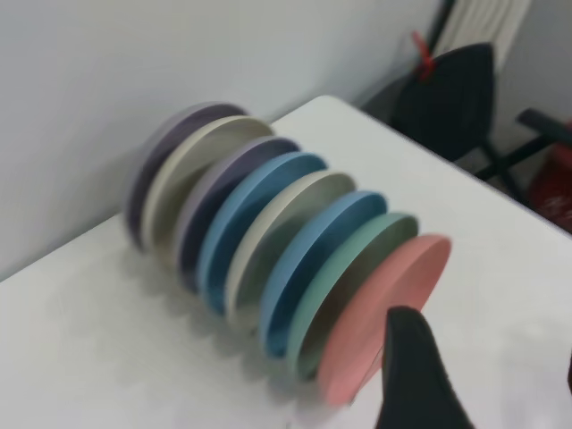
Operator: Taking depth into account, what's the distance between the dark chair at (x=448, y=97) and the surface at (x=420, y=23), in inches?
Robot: 11.3 inches
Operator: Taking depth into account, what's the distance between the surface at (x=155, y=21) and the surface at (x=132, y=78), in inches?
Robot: 2.3 inches
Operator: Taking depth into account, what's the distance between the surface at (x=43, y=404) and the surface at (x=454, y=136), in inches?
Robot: 46.5 inches
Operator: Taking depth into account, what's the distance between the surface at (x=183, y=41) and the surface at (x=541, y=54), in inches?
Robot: 51.4 inches
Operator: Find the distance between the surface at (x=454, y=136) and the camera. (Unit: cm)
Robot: 140.1 centimeters
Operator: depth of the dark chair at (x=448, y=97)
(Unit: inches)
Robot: 52.0 inches
